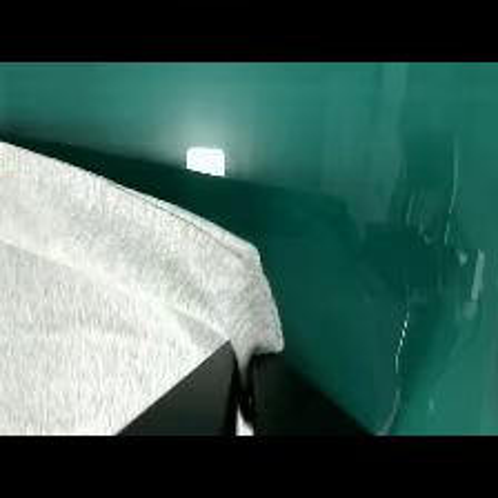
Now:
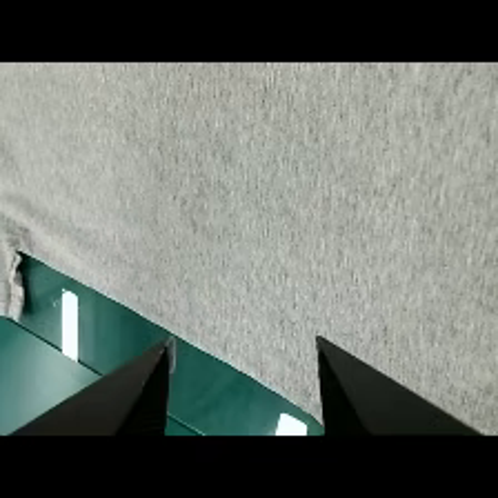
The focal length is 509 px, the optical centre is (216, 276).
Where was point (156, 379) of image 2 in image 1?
on the gripper
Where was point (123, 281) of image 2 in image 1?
out of view
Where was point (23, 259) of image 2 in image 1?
out of view
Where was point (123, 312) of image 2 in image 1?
out of view
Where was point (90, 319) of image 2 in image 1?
out of view
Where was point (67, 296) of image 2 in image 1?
out of view
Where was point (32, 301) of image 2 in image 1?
out of view
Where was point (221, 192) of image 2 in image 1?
out of view
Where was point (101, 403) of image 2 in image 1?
on the gripper
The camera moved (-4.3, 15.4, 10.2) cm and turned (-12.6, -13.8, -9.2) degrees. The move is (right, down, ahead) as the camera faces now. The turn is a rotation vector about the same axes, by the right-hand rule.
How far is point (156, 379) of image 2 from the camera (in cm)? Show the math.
In image 1: it moves with the camera, so can't triangulate
Depth: about 14.7 cm
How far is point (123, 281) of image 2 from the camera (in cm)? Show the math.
In image 1: out of view, so can't triangulate
Depth: about 39.5 cm
